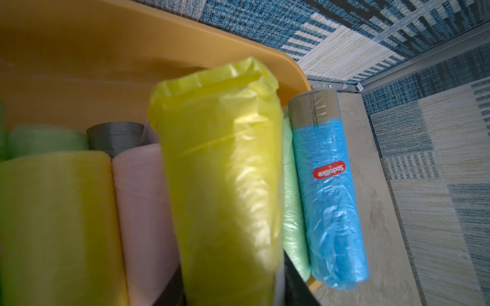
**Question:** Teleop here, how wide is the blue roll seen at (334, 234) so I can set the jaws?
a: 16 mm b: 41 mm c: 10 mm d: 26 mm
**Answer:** b

